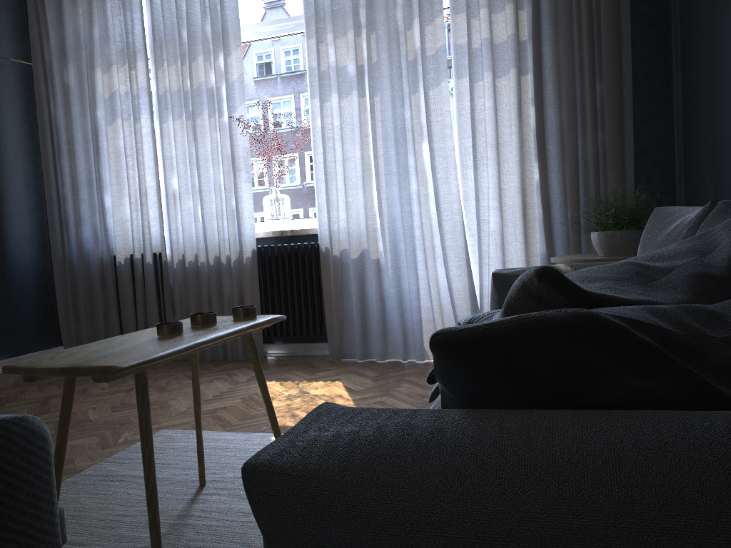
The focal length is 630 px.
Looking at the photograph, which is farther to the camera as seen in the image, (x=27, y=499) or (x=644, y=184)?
(x=644, y=184)

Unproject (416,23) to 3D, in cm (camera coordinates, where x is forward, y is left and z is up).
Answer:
(366, -29, 151)

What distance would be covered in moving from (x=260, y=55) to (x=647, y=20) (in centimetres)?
244

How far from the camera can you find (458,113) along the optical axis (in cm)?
361

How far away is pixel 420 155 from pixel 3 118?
9.76 ft

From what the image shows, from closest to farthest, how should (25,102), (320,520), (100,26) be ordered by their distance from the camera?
(320,520) → (100,26) → (25,102)

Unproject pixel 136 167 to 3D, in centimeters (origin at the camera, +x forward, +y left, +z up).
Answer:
(433, 156, 80)

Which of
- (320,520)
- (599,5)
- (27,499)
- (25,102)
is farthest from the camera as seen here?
(25,102)

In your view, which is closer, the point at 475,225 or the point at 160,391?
the point at 160,391

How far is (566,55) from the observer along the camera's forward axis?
3385 millimetres

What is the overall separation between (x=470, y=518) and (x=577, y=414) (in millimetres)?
141

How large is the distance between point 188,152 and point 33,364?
3032 mm

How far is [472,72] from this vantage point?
3531 millimetres

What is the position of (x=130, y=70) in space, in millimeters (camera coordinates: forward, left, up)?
(4189, 1557, 1416)

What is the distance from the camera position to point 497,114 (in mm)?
3519

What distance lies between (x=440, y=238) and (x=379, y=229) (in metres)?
0.39

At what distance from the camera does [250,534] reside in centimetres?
166

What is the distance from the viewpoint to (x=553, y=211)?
348 cm

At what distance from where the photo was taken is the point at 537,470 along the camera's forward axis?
47 centimetres

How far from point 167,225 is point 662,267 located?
12.3 ft

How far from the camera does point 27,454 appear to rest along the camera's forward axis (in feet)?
2.52

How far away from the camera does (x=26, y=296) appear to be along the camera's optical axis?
454cm

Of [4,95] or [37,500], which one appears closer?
[37,500]
